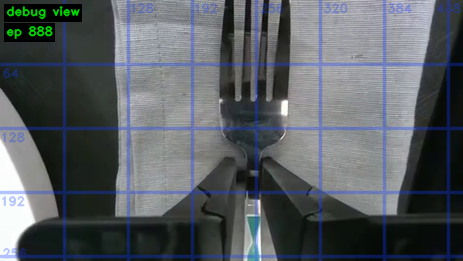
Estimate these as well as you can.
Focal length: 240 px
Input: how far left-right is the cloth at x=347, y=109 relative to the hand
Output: Right: 4.1 cm
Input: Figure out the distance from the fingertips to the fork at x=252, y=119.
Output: Roughly 2.5 cm
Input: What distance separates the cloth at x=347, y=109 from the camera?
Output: Roughly 10.3 cm
